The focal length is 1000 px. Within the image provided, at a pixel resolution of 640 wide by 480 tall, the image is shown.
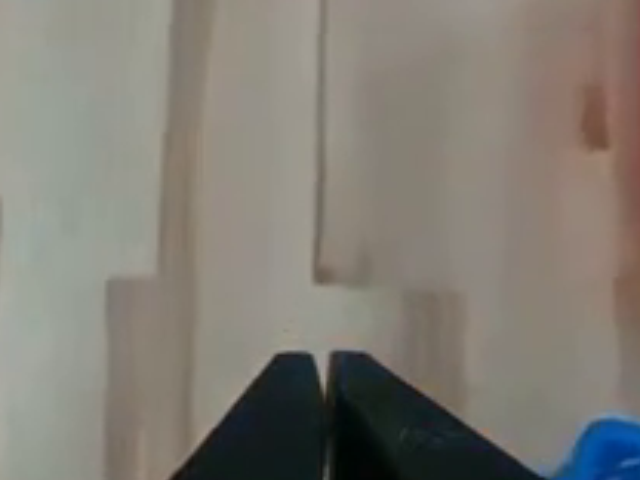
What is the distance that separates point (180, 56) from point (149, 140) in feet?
0.087

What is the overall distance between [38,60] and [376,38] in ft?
0.327

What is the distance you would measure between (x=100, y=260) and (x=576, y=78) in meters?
0.151

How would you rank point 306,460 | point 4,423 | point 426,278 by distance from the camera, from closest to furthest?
point 306,460 → point 4,423 → point 426,278

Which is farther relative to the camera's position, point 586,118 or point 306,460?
point 586,118

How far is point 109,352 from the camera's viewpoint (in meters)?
0.274

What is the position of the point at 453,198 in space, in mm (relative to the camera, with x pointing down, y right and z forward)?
(-12, 38, 295)

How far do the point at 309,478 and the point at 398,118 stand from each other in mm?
228

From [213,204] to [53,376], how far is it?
0.065 m

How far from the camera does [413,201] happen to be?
29.3 centimetres

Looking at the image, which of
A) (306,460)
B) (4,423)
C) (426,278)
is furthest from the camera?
(426,278)

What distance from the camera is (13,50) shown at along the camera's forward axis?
0.285m

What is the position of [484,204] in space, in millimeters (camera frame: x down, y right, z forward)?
(-10, 47, 295)

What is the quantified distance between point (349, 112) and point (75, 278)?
0.303 feet

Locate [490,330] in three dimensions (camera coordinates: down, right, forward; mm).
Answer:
(26, 48, 289)

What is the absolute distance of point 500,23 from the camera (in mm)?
306

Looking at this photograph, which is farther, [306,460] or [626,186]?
[626,186]

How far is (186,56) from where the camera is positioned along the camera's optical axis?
0.955 feet

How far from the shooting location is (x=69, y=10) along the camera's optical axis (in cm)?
28.9

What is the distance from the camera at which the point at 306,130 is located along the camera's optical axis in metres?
0.292

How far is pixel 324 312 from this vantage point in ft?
0.931

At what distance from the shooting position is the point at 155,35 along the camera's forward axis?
291 mm
